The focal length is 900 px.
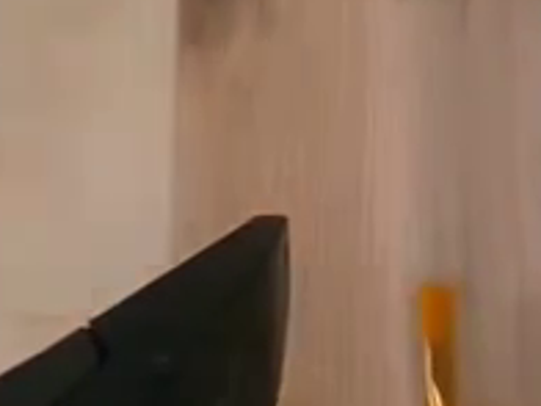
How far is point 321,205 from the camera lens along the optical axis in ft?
0.554

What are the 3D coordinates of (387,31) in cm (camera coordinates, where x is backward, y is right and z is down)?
(-17.1, 2.3, -3.3)

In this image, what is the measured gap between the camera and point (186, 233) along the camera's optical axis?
174 millimetres

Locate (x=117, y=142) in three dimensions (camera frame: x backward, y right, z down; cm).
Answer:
(-18.0, -2.9, -1.2)

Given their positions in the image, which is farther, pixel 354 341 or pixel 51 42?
pixel 51 42

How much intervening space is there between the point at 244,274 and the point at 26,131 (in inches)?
4.22

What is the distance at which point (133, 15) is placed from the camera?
0.184 meters

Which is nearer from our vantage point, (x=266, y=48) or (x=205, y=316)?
(x=205, y=316)

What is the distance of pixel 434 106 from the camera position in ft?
0.548

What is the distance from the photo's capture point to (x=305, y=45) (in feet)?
0.573

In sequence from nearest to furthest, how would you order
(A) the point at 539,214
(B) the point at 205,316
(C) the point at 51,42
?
(B) the point at 205,316 → (A) the point at 539,214 → (C) the point at 51,42

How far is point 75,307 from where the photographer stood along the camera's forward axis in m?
0.176

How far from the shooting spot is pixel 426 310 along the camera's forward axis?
6.35 inches

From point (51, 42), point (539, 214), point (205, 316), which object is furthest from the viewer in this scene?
point (51, 42)

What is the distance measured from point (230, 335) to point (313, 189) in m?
0.087

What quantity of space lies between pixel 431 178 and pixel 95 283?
2.59 inches

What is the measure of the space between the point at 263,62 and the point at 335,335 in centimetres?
5.4

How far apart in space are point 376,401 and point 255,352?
0.074 meters

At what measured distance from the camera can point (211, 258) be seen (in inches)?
3.74

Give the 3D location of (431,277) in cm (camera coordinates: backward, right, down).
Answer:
(-16.2, 3.0, 1.3)

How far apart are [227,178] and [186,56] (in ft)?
0.086

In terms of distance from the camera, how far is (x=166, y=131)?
0.178 meters
